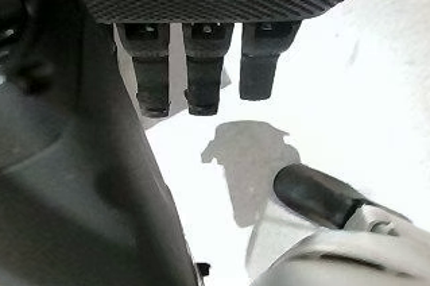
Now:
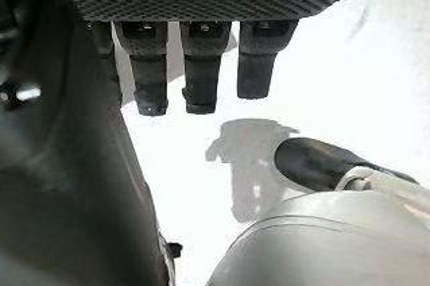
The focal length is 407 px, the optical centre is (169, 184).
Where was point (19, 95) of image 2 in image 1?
moved
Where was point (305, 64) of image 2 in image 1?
[299, 99]
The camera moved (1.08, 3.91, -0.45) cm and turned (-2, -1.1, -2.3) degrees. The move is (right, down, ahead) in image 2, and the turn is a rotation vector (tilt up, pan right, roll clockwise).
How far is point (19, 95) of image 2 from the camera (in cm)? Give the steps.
In image 1: it moved, so can't triangulate
Depth by eye ≈ 4.7 cm
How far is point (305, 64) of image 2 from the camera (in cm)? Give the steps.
In image 1: (299, 99)
Lens distortion: small
Corrected for the turn = (299, 99) rotated by (2, 1.1, 2.3) degrees = (312, 89)
Parallax in y = 89 - 64 = 25 px
Pixels from centre = 89 - 184 = -95 px
Depth = (focal length * move down - pixels from centre * move ahead) / parallax = (407 * 3.91 - (-95) * (-0.45)) / 25 = (1591.37 - 42.75) / 25 = 1548.62 / 25 = 61.9 cm
